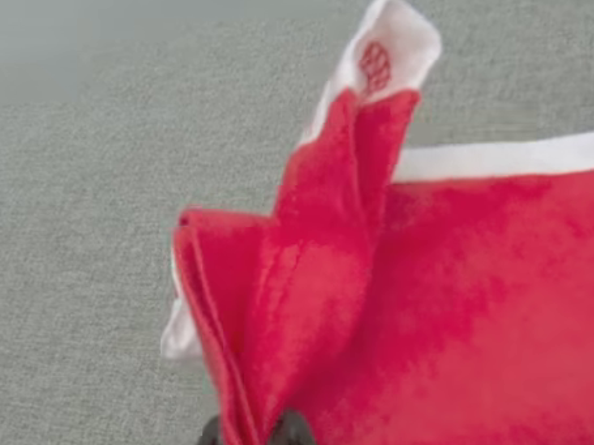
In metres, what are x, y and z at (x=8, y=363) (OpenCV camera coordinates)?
(-0.100, 0.047, 0.210)

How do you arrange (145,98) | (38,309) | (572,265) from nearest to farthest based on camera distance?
(572,265) → (38,309) → (145,98)

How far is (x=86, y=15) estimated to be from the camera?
75.2cm

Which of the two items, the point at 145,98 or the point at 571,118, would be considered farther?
the point at 145,98

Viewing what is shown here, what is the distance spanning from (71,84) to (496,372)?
0.892 feet

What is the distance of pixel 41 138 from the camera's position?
30.4 centimetres

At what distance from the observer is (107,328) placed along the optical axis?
0.669 ft

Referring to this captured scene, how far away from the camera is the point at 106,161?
0.884 feet

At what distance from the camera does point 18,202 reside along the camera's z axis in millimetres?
273

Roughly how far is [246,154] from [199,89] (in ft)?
0.189

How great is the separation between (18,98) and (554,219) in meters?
0.284

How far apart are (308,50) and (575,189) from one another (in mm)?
133

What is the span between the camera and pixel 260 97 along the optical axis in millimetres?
260

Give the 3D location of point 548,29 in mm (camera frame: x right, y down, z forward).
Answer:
(80, -60, 233)

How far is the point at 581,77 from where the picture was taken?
0.211 meters

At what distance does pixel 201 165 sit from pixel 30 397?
0.103m

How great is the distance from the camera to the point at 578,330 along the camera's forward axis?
0.471ft

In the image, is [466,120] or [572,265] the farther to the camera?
[466,120]

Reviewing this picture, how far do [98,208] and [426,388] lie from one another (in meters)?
0.156

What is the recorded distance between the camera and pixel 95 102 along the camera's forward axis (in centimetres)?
31.1

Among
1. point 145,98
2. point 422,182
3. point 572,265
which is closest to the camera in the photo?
point 572,265

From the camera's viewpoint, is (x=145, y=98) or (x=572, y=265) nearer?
(x=572, y=265)

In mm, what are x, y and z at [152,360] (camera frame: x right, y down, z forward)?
(-44, 41, 188)
